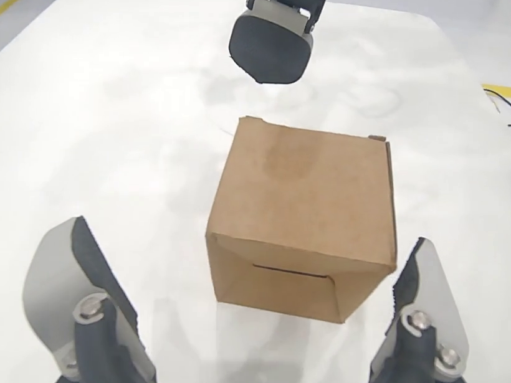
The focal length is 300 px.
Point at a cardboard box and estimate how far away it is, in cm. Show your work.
Pixel: (301, 217)
Endpoints: (212, 207), (395, 235)
Size in the image = √((395 - 212)² + (235 - 207)²) = 185 px
Physical size ≈ 7.8 cm
Depth = focal length × physical size / size in the image = 300 × 7.8 / 185 = 12.6 cm
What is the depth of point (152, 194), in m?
0.233
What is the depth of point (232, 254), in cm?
13.6
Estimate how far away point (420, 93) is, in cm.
33.6
